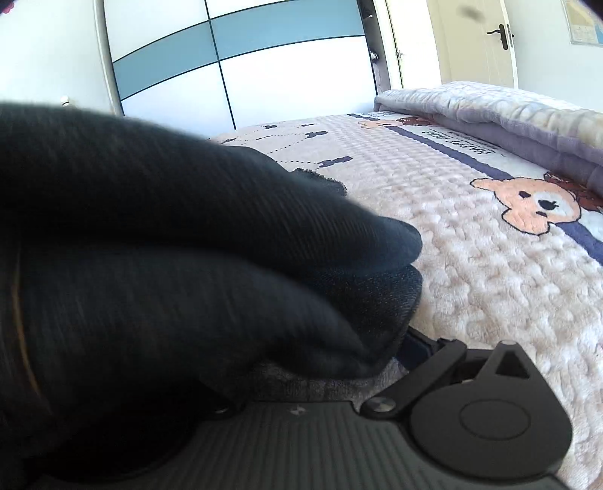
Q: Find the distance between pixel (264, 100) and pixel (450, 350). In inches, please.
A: roughly 66.8 inches
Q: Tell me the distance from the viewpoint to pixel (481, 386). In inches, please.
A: roughly 2.1 inches
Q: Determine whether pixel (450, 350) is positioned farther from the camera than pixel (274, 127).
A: no
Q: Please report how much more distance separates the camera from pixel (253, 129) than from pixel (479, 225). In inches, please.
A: roughly 37.4 inches
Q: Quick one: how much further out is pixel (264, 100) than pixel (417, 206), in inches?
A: roughly 47.9 inches
